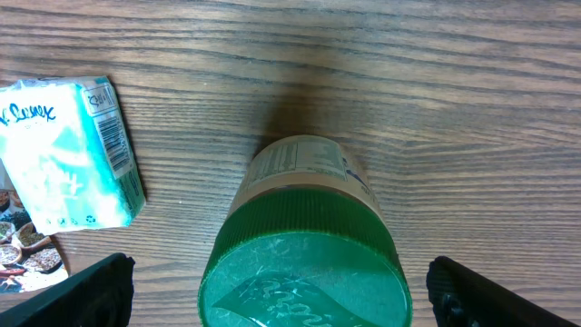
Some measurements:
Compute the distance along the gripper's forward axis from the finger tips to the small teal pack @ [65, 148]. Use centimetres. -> 5 cm
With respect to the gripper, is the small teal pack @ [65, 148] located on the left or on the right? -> Left
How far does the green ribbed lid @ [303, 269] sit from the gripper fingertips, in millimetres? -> 17 mm
